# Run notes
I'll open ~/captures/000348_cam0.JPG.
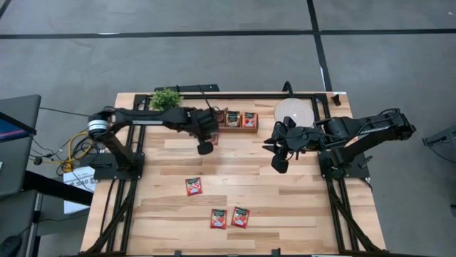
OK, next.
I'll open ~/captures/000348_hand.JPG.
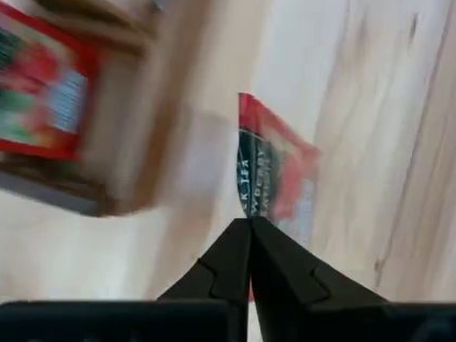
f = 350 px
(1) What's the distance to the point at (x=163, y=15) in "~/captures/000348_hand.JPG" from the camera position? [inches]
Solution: 6.6 in
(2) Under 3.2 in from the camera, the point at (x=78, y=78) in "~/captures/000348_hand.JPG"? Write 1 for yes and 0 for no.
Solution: 0
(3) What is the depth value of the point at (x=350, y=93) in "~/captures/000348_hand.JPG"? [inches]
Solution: 7.8 in
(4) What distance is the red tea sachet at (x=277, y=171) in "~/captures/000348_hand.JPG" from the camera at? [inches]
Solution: 5.0 in
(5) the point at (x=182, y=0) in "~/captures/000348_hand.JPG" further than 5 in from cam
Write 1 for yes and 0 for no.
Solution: 1
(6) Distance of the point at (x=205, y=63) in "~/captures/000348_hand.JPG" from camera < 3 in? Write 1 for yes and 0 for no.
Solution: 0
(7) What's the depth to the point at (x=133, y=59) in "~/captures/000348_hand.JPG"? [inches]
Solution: 7.9 in
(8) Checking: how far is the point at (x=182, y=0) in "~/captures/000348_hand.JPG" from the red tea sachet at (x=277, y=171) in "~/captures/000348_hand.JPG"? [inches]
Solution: 3.8 in
